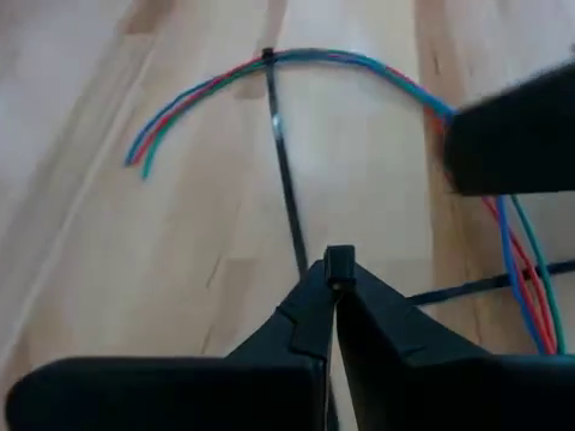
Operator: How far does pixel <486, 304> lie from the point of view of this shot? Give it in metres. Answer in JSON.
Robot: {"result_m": 0.152}
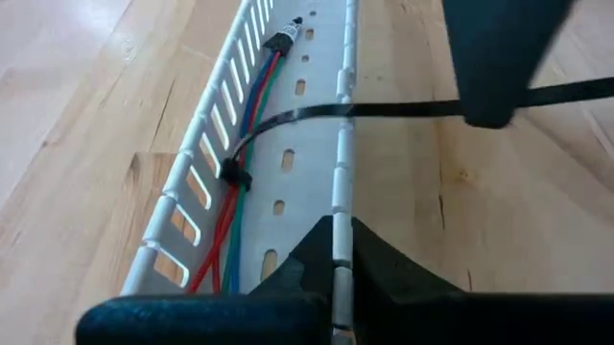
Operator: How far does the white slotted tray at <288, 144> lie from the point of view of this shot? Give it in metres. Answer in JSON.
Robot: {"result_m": 0.145}
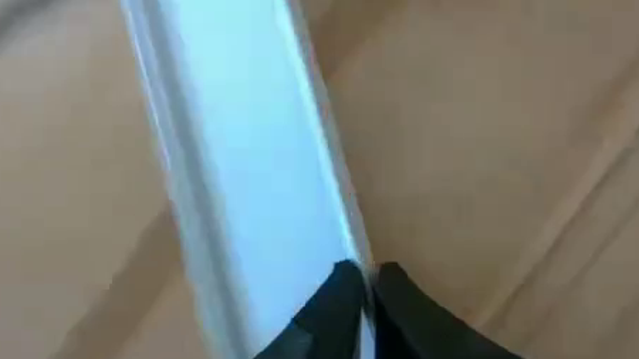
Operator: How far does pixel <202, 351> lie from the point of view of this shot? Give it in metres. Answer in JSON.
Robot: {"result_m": 0.151}
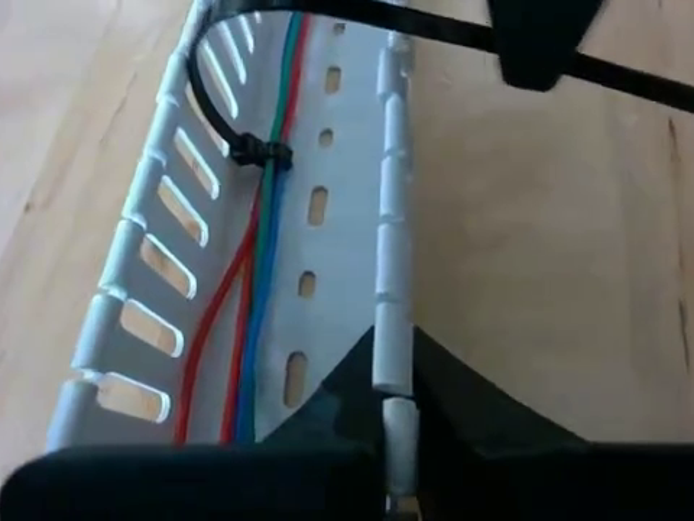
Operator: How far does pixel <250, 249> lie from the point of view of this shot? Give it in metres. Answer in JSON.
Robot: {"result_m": 0.133}
